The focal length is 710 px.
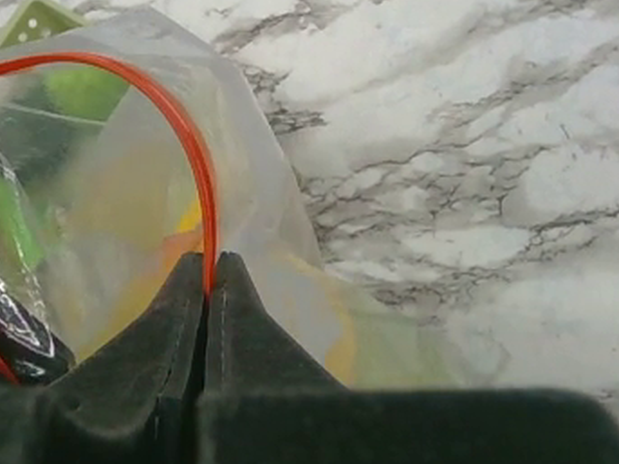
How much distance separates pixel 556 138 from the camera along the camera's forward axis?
0.44m

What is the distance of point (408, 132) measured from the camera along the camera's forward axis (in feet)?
1.59

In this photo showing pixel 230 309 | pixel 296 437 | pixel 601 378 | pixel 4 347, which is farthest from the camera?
pixel 601 378

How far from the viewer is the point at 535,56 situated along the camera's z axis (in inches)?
18.21

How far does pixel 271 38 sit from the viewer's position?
55.4cm

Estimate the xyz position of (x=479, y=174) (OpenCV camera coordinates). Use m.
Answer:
(0.106, -0.037, 0.455)

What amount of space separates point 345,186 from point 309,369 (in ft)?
1.33

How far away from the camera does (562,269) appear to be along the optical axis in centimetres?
42.0

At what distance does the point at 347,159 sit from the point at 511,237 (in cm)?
12.3

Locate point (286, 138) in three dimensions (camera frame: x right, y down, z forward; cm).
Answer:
(-1.8, -7.0, 52.2)

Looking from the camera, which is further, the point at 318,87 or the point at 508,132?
the point at 318,87

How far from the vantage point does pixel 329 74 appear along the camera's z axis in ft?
1.71

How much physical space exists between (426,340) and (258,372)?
36.3 centimetres

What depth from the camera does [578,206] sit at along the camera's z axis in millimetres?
427

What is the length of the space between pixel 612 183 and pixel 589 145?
0.03 m

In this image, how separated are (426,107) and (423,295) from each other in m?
0.13

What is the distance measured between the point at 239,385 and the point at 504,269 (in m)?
0.37

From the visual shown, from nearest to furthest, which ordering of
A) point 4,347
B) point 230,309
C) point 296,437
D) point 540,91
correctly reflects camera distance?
1. point 296,437
2. point 230,309
3. point 4,347
4. point 540,91

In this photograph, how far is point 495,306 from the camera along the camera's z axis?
429 mm

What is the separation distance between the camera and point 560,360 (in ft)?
1.34

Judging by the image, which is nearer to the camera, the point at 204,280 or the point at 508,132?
the point at 204,280

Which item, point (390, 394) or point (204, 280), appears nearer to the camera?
point (390, 394)

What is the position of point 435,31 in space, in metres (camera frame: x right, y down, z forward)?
(0.088, -0.141, 0.497)
